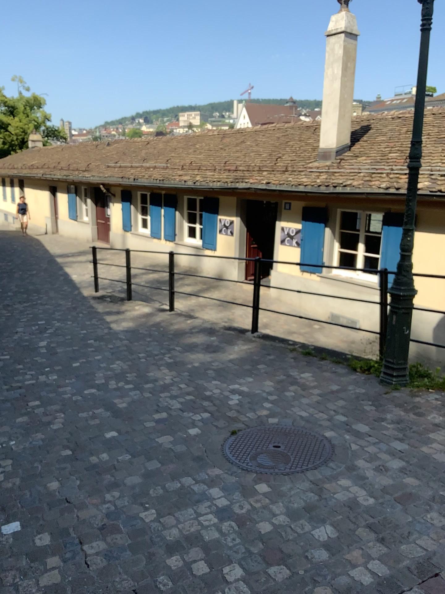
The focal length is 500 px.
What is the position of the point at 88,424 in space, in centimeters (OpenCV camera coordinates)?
(-103, 98, 378)

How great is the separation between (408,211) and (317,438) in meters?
2.03

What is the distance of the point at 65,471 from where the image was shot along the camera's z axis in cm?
310

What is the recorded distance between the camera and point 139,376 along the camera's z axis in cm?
493

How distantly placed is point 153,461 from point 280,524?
39.5 inches

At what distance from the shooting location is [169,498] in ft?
8.95

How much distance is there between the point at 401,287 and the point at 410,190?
2.70 ft

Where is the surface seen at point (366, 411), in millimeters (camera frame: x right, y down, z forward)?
(1099, 888, 3834)

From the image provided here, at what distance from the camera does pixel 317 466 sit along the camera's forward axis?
9.87ft

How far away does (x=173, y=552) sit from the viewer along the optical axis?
7.56ft

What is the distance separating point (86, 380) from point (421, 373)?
10.4 feet

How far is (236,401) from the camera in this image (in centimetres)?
419

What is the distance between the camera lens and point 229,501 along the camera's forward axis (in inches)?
105

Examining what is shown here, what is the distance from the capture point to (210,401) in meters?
4.21

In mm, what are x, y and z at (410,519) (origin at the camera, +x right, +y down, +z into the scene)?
(922, 1107, 2457)

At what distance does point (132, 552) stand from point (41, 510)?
0.66 meters

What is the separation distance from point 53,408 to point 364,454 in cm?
251

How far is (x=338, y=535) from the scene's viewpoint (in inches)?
92.7
